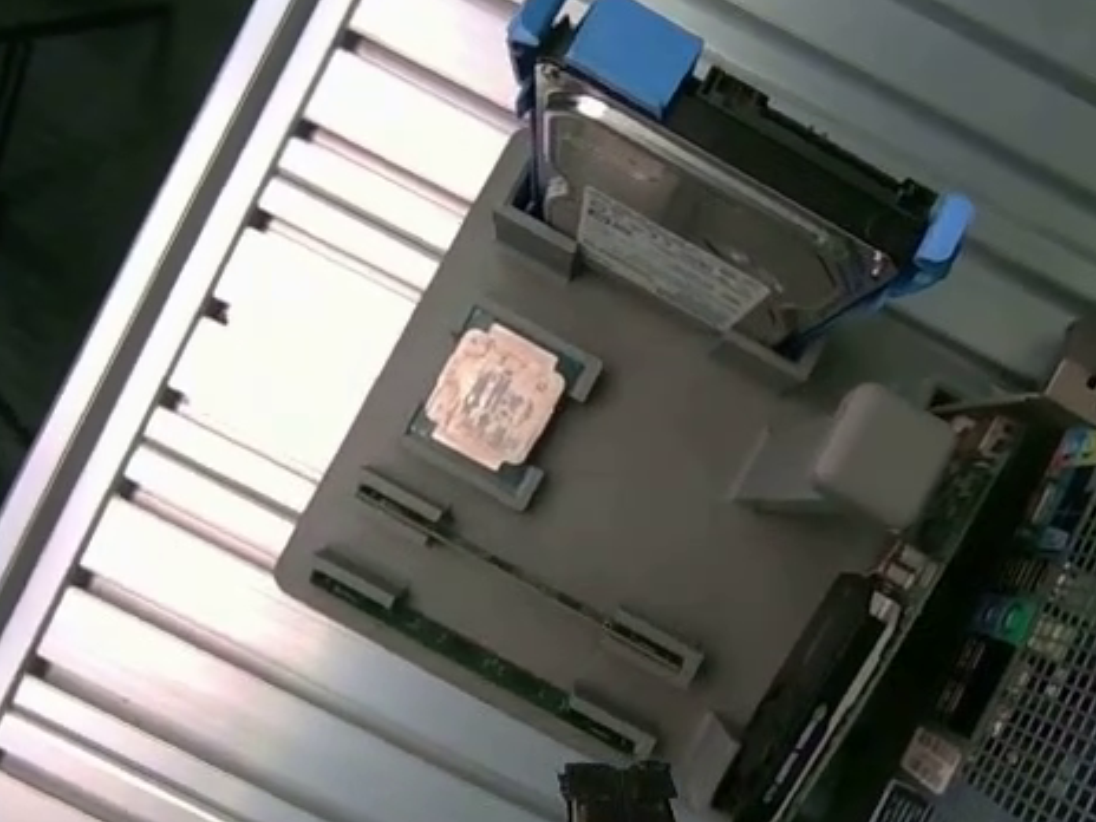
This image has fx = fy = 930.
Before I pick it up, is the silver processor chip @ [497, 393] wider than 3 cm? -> yes
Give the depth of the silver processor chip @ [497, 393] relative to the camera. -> It's roughly 13.8 in from the lens.
